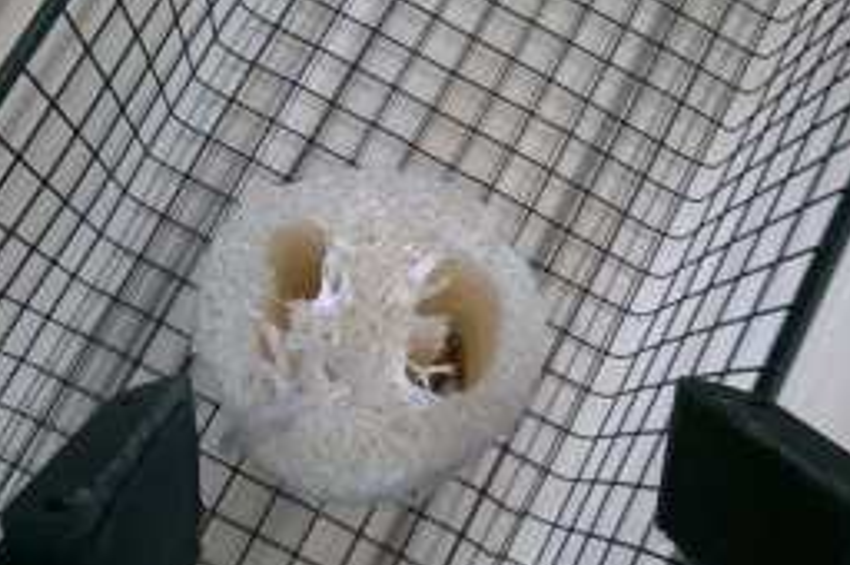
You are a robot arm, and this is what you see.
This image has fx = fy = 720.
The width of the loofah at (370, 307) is 5.7 cm.
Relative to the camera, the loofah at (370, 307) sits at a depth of 12.5 cm.
